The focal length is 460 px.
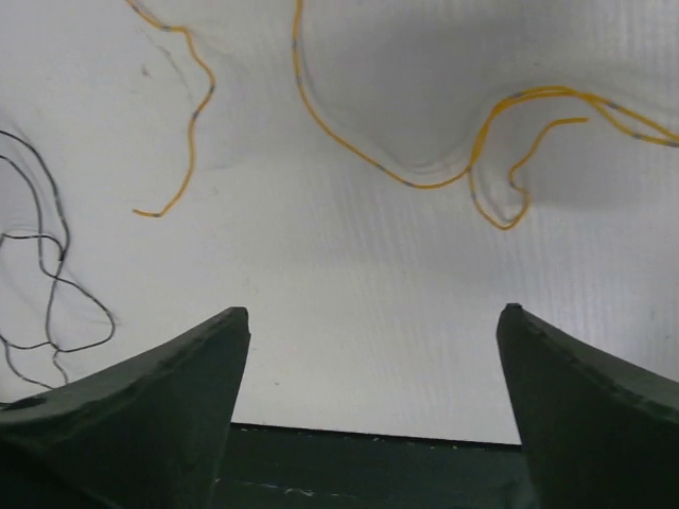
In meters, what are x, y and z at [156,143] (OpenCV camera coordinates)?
(-0.090, -0.055, 0.232)

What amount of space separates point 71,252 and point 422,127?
23.8 centimetres

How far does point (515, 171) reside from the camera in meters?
0.177

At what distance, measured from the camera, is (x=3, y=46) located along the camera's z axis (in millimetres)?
234

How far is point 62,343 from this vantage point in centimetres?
35.9

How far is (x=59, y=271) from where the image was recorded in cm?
31.3

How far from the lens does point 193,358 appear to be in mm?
105

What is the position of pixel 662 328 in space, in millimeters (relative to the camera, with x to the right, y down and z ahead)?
(142, 32, 188)

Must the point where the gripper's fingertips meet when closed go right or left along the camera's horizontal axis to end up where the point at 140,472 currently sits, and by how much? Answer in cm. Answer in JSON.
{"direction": "left", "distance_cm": 4.4}

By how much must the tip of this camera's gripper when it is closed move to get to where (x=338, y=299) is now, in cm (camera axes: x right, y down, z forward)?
(-1.0, 0.6, 9.3)

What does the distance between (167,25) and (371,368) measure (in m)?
0.196

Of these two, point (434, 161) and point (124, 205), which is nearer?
point (434, 161)

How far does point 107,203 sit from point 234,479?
24.6 cm

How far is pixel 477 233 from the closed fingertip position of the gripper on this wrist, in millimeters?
75

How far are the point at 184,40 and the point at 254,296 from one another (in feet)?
0.434

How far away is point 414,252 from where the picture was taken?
212mm

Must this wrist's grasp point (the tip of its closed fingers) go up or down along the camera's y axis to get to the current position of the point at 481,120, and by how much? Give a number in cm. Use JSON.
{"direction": "up", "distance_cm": 7.0}

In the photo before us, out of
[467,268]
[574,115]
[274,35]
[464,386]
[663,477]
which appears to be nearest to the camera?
[663,477]

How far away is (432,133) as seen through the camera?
0.594ft

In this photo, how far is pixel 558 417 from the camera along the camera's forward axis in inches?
3.78

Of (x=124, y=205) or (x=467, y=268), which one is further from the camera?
(x=124, y=205)

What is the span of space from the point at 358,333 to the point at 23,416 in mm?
194

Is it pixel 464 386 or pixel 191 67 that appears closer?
pixel 191 67

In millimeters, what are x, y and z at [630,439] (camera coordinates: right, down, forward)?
(46, 29, 68)

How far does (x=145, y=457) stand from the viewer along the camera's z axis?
0.085m

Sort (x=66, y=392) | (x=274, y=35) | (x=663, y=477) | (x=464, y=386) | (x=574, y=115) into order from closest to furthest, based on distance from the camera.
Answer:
(x=663, y=477), (x=66, y=392), (x=574, y=115), (x=274, y=35), (x=464, y=386)

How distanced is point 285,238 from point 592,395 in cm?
17.4
